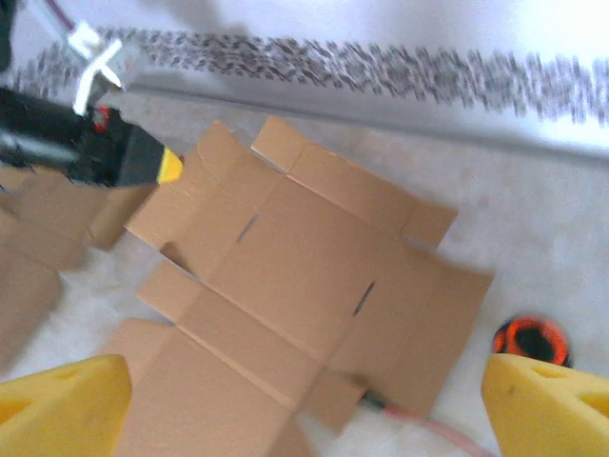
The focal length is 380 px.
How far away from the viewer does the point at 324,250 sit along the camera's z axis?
0.404 m

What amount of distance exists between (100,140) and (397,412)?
33.9cm

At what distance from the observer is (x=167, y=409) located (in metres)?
0.370

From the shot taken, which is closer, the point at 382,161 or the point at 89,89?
the point at 89,89

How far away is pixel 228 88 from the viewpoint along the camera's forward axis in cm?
65.0

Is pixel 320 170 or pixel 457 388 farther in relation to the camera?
pixel 320 170

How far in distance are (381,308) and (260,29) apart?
0.412 metres

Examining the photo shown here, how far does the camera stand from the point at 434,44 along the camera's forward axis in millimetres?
425

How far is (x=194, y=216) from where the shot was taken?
1.316 feet

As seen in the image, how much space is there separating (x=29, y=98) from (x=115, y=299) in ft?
0.849

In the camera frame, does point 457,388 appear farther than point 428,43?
No

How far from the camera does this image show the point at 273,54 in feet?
1.790

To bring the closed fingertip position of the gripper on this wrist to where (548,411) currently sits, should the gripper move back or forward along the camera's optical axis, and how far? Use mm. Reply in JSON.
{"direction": "back", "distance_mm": 23}

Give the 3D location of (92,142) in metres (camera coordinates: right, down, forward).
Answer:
(-0.167, -0.071, 0.292)

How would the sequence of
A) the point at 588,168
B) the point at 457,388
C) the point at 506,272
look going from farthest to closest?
the point at 588,168, the point at 506,272, the point at 457,388

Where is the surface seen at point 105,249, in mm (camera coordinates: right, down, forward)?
(-272, 24, 507)

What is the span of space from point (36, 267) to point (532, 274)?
62.4 cm

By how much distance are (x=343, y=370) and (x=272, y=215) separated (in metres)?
0.178

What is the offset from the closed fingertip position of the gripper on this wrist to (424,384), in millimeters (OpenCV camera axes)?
(107, 100, 240)

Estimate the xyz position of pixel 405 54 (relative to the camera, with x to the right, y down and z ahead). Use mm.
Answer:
(123, -216, 451)

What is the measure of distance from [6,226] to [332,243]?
529mm

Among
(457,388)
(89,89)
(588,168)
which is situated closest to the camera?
(89,89)

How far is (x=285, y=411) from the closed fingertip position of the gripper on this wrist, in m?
0.288

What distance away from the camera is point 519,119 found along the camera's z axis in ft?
1.469

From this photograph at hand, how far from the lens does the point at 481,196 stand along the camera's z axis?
1.412 feet

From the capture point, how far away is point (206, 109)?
0.648 m

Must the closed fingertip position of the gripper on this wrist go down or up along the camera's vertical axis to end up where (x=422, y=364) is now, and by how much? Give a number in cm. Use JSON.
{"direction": "down", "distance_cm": 8.5}
